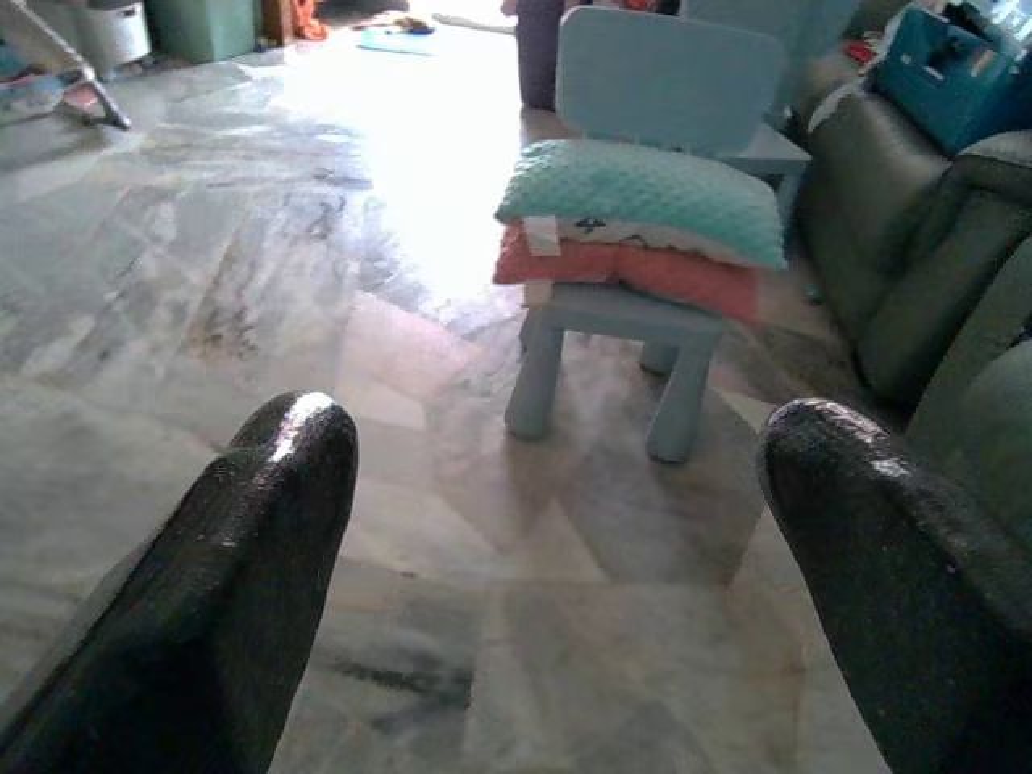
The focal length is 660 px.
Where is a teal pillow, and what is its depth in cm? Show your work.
Position in the image: (565, 178)
Endpoints: (514, 173), (779, 220)
Apparent size = √((779 - 514)² + (220 - 173)²) = 269 px
True size ≈ 42.5 cm
Distance = focal length · true size / apparent size = 660 · 42.5 / 269 = 104.3 cm
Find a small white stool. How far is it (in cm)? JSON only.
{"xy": [679, 334], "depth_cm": 108.6}
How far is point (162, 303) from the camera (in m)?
1.44
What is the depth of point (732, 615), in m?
1.03
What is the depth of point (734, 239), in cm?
101.3
